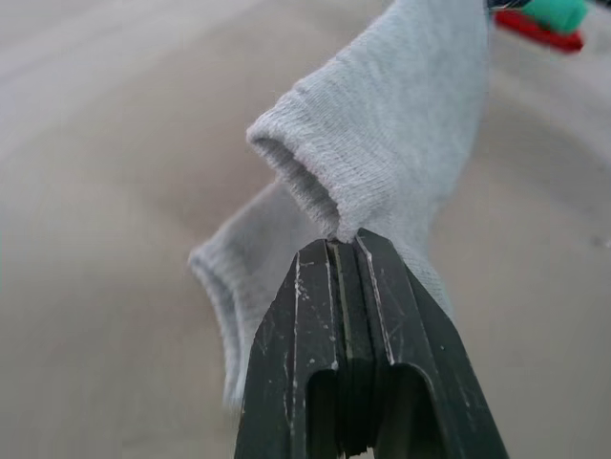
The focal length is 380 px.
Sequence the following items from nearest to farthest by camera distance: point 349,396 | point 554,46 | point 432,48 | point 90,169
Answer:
point 349,396 → point 432,48 → point 90,169 → point 554,46

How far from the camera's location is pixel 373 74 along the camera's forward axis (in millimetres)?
117

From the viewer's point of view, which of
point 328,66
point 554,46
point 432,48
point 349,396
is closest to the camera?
point 349,396

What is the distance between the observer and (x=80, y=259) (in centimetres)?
15.6

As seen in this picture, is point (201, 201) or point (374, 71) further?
point (201, 201)

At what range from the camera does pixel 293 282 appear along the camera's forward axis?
71mm

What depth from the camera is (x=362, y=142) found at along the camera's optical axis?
0.101m

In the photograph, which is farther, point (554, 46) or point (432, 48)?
point (554, 46)

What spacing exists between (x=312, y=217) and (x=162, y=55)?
0.221 meters

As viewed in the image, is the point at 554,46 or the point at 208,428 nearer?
the point at 208,428

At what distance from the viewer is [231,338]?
0.149 m

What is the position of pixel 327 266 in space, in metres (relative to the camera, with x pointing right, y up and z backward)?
(0.004, -0.007, -0.074)

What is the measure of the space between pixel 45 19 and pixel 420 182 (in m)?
0.274

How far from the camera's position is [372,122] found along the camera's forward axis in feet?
0.357

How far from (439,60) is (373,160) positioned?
7.1cm

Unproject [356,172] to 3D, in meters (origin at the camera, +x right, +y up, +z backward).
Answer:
(0.012, 0.013, -0.092)

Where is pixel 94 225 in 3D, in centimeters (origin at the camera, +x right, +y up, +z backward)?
(-9.4, 0.1, -16.7)

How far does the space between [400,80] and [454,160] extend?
0.038 meters

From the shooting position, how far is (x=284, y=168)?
93mm

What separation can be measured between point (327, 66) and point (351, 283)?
0.221 ft

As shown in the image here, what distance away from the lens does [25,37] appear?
0.232 metres

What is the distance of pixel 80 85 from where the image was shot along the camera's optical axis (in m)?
0.219

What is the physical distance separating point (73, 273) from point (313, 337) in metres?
0.132
